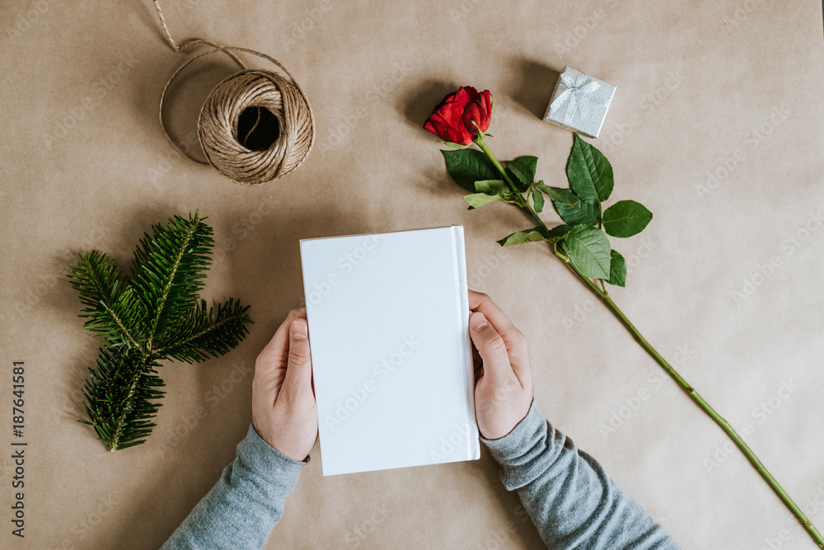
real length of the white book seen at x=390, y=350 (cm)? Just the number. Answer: 18.9
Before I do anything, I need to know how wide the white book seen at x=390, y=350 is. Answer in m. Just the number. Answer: 0.127
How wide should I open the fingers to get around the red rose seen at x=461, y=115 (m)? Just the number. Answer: 0.065
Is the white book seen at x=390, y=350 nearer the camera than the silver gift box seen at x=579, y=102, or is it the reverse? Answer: white book
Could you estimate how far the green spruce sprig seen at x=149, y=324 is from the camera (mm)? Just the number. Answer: 528
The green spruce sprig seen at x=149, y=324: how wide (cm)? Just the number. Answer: 15.7
